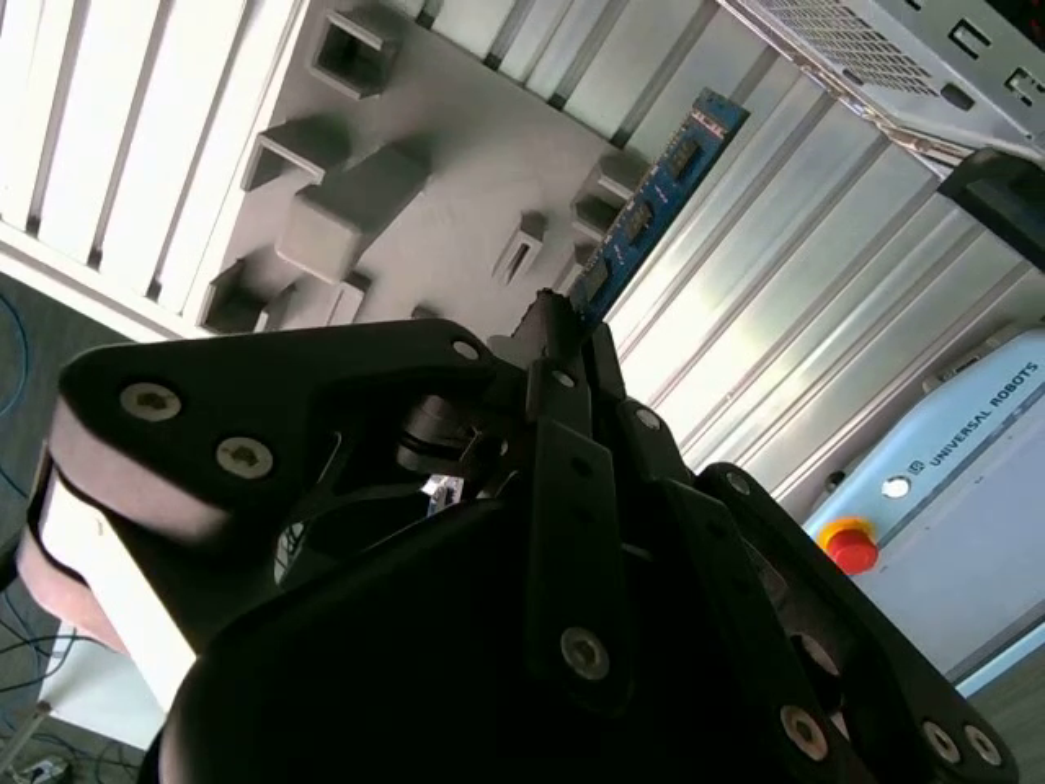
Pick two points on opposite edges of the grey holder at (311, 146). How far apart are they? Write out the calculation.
Actual size ≈ 5.2 cm
Edges: (252, 156), (348, 147)
Size in the image = √((348 - 252)² + (156 - 147)²) = 96 px
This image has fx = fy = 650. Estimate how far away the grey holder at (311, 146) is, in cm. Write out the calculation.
Depth = focal length · actual size / size in the image = 650 · 5.2 / 96 = 35.2 cm
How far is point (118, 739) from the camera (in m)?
1.902
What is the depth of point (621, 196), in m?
0.326
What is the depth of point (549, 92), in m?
0.341
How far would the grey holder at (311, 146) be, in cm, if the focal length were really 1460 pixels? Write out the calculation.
Depth = focal length · actual size / size in the image = 1460 · 5.2 / 96 = 79.1 cm
